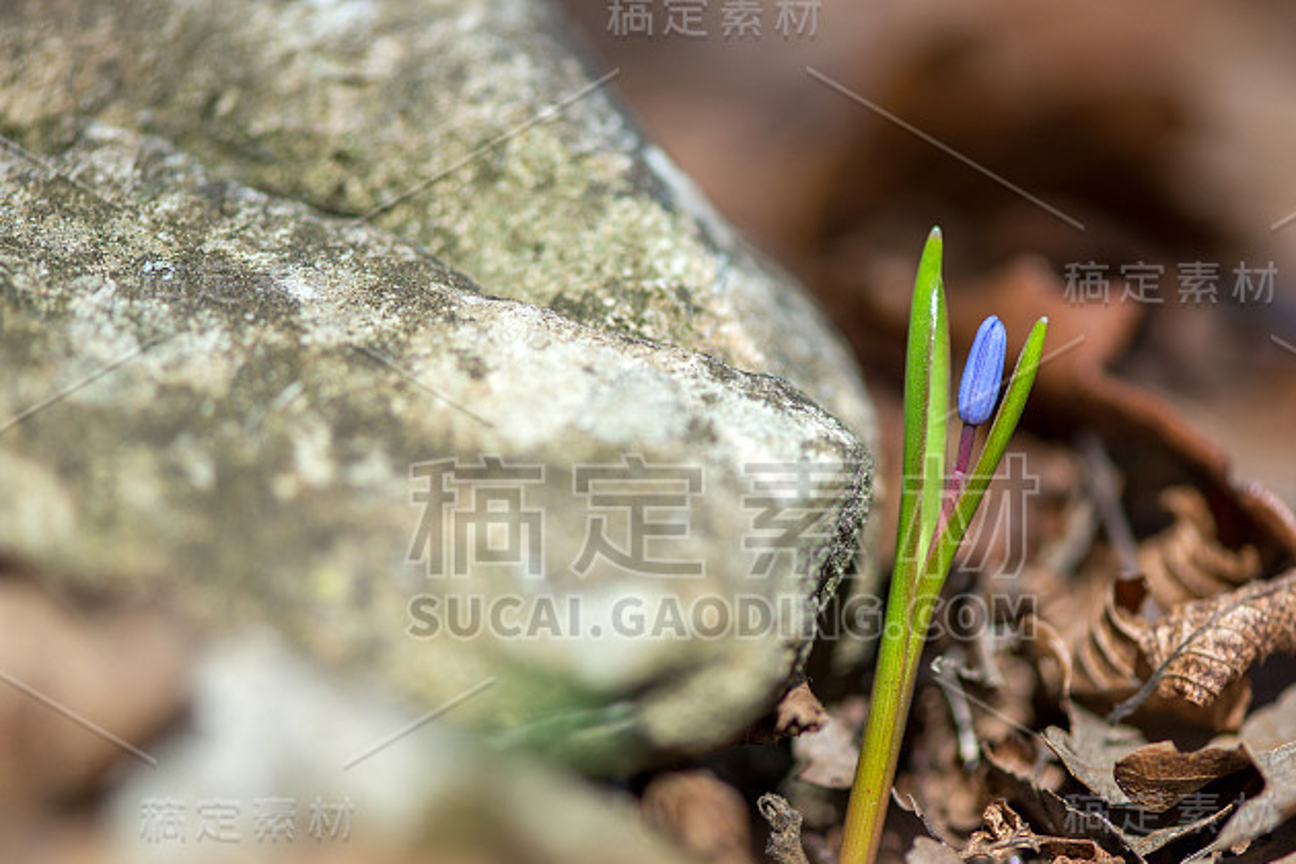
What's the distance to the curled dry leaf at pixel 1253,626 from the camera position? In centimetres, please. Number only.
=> 19.7
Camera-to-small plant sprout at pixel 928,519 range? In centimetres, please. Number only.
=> 17.5
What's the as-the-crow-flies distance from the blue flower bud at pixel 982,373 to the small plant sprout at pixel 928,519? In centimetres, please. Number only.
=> 1.7
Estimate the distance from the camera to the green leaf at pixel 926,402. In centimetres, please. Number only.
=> 17.7
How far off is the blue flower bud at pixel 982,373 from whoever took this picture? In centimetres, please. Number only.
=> 17.8
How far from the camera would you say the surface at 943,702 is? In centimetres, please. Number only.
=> 20.1
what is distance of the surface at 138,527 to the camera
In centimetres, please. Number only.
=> 15.7
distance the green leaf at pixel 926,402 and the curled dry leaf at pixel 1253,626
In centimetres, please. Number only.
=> 5.4
